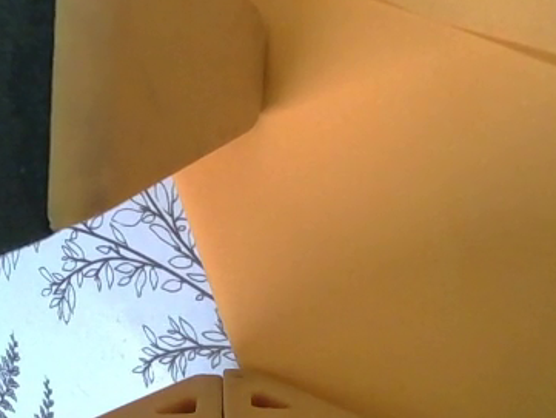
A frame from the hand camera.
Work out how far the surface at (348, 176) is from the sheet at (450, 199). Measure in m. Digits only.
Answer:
0.013
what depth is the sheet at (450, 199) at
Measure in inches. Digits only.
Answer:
2.9
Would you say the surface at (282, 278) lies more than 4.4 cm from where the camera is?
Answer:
Yes.
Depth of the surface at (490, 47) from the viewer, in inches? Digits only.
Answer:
2.7
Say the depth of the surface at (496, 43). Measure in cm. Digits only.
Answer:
6.9
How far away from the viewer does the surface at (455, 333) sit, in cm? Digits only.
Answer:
7.7
